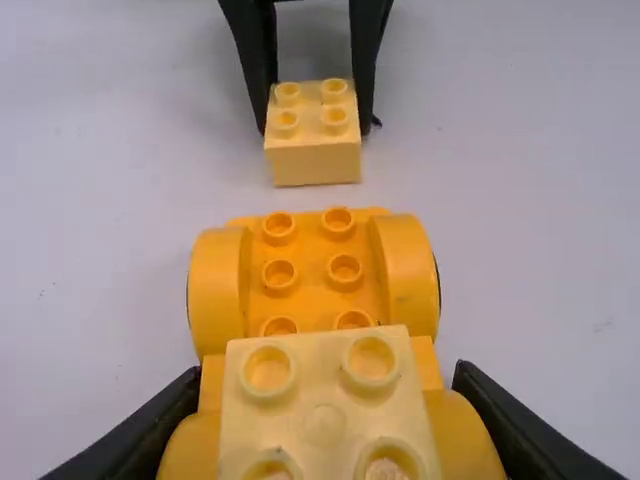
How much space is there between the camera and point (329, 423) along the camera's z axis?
6.0cm

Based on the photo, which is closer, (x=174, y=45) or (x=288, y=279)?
(x=288, y=279)

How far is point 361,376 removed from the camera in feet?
0.20

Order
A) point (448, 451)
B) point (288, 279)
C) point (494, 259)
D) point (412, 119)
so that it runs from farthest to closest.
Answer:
1. point (412, 119)
2. point (494, 259)
3. point (288, 279)
4. point (448, 451)

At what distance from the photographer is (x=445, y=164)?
14.8cm

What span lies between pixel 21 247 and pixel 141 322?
0.197 feet

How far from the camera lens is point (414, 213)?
0.445 ft

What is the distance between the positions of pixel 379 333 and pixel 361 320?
0.071 ft

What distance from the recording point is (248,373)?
6.6 centimetres

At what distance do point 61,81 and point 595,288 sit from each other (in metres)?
0.25

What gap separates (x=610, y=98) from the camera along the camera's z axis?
16.3cm

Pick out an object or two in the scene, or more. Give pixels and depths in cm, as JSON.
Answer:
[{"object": "pale yellow stacked block", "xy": [322, 425], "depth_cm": 6.0}]

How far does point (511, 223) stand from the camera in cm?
13.1

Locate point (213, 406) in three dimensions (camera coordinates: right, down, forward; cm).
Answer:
(-2.3, 3.2, 7.6)

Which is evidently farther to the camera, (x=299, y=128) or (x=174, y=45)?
(x=174, y=45)

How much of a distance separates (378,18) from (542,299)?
0.10 metres

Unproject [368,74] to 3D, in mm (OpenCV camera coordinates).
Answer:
(14, -60, 137)

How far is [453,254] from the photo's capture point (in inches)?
4.96
